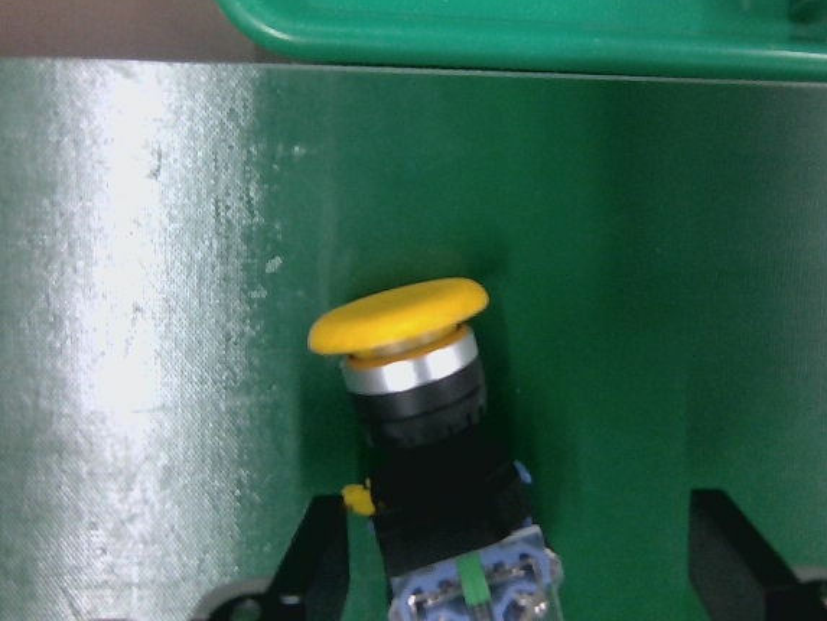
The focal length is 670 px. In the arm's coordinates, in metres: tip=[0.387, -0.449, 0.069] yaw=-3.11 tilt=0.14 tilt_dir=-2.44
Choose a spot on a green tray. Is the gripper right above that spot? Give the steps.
Green tray: at (684, 3)
Going straight down, the gripper lands at: (514, 516)
Gap right in the image ≈ 0.074 m
Gap up in the image ≈ 0.147 m
Image right, in the arm's axes = (cos(yaw), sin(yaw)) = (cos(-3.11), sin(-3.11)) = (-1.000, -0.032)
Image up, in the arm's axes = (-sin(yaw), cos(yaw)) = (0.032, -1.000)
Move = gap right × image right + gap up × image up = 0.074 × (-1.000, -0.032) + 0.147 × (0.032, -1.000) = (-0.069, -0.149) m
Goal = tip + move = (0.387, -0.449) + (-0.069, -0.149) = (0.318, -0.598) m
Length of the move = √((-0.069)² + (-0.149)²) = 0.164 m
Lined up (within 0.02 m)? 0.164 ≥ 0.02, so no
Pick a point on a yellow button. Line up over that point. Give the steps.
Yellow button: at (414, 311)
Going straight down, the gripper lands at: (514, 516)
Gap right in the image ≈ -0.022 m
Gap up in the image ≈ 0.051 m
Image right, in the arm's axes = (cos(yaw), sin(yaw)) = (cos(-3.11), sin(-3.11)) = (-1.000, -0.032)
Image up, in the arm's axes = (-sin(yaw), cos(yaw)) = (0.032, -1.000)
Move = gap right × image right + gap up × image up = -0.022 × (-1.000, -0.032) + 0.051 × (0.032, -1.000) = (0.024, -0.050) m
Goal = tip + move = (0.387, -0.449) + (0.024, -0.050) = (0.411, -0.499) m
Length of the move = √(0.024² + (-0.050)²) = 0.055 m
Lined up already (within 0.02 m)? 0.055 ≥ 0.02, so no
